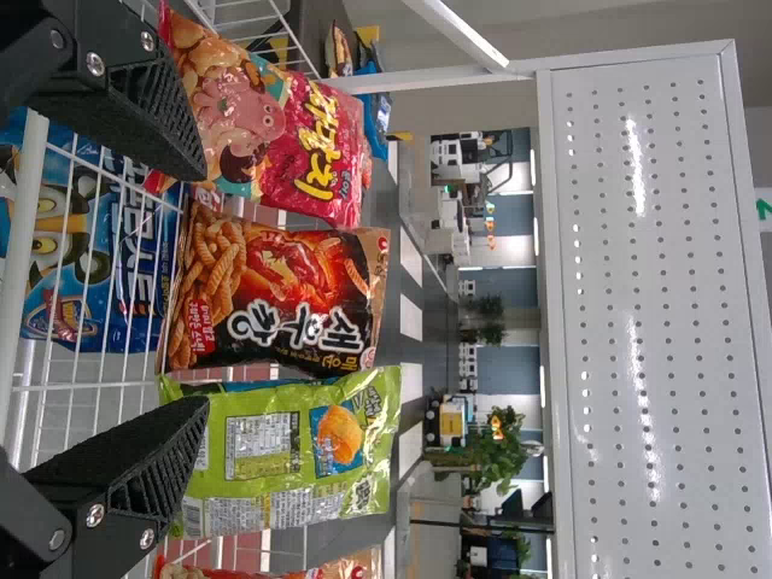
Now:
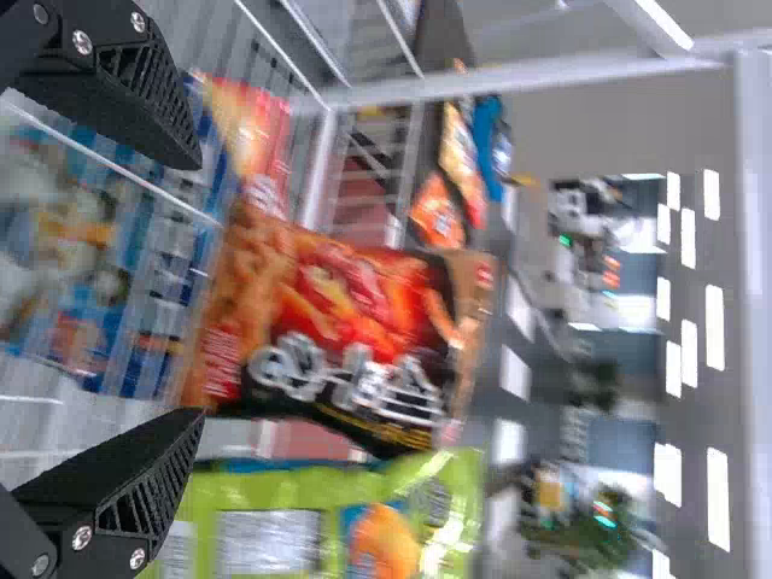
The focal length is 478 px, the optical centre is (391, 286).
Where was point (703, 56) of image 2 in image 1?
[517, 73]
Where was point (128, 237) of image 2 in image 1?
[95, 222]
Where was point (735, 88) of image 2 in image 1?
[537, 96]
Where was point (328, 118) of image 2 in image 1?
hidden
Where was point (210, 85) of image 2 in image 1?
hidden
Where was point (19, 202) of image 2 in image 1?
out of view
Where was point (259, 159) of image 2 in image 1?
hidden
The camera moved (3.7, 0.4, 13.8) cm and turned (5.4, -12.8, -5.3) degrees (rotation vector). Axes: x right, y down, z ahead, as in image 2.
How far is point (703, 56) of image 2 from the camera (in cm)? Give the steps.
Match in image 1: (517, 73)
Lens distortion: small
With the camera's turn undone = (517, 73) rotated by (-5.4, 12.8, 5.3) degrees = (652, 126)
Shift in y = 126 − 56 = 70 px
Pixels from centre = 126 − 286 = -160 px
Depth = (focal length × move down − pixels from centre × move ahead) / shift = (478 × 0.4 − (-160) × 13.8) / 70 = (191.2 − (-2208)) / 70 = 2399.2 / 70 = 34.3 cm
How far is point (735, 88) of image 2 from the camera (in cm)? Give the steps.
Match in image 1: (537, 96)
Lens distortion: small
With the camera's turn undone = (537, 96) rotated by (-5.4, 12.8, 5.3) degrees = (674, 150)
Shift in y = 150 − 88 = 62 px
Pixels from centre = 150 − 286 = -136 px
Depth = (focal length × move down − pixels from centre × move ahead) / shift = (478 × 0.4 − (-136) × 13.8) / 62 = (191.2 − (-1876.8)) / 62 = 2068 / 62 = 33.4 cm
